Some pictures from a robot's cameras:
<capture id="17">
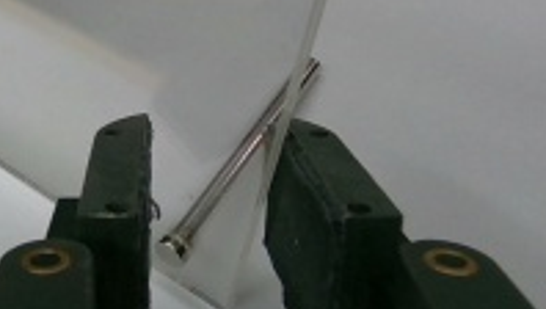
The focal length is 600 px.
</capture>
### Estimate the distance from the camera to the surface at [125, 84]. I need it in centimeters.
16.4cm.

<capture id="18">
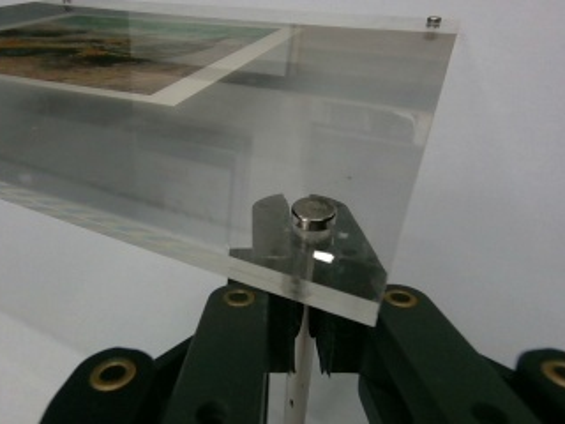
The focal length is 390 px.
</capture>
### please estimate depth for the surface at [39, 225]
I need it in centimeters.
17.0cm.

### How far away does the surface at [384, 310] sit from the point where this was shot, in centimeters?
7.1cm.

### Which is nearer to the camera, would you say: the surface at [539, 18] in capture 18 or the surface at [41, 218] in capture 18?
The surface at [41, 218] in capture 18.

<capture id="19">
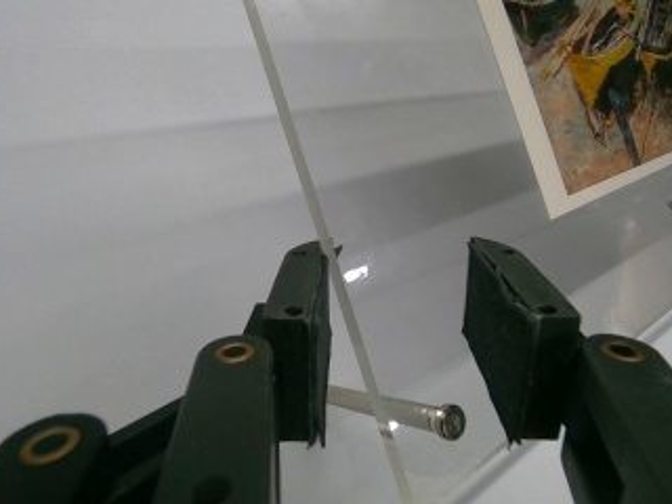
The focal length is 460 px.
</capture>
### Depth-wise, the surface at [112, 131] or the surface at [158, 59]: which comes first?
The surface at [112, 131].

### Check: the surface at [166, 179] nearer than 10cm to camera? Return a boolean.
False

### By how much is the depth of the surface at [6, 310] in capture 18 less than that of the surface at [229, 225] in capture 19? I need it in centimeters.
5.2cm.

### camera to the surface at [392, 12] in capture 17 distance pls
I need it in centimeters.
18.1cm.

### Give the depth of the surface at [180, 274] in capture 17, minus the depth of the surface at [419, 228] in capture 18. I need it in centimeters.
-2.0cm.

